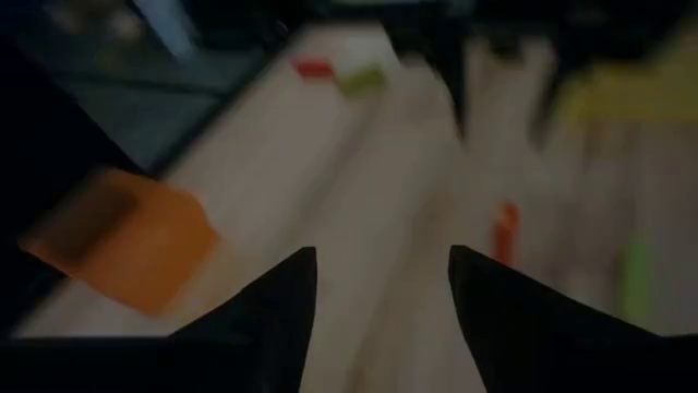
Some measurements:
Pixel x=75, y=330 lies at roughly 38 centimetres from the camera.
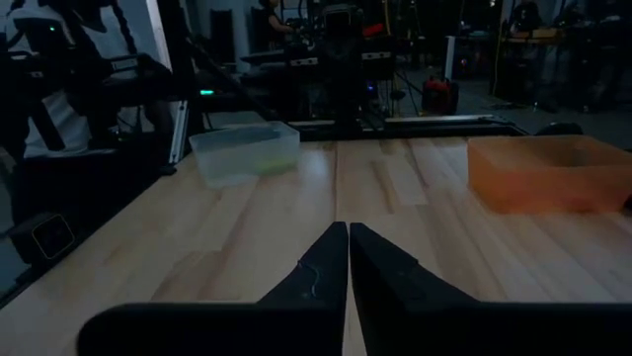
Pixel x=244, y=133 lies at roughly 66 centimetres from the camera.
